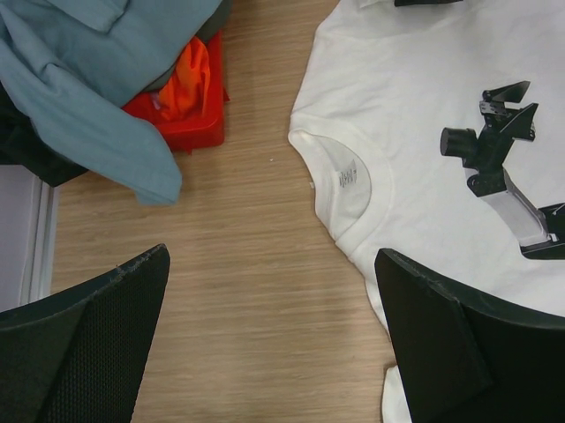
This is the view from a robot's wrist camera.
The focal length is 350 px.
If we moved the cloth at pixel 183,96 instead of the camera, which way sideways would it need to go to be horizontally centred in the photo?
right
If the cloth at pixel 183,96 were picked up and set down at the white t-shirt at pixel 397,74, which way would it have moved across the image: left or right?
right
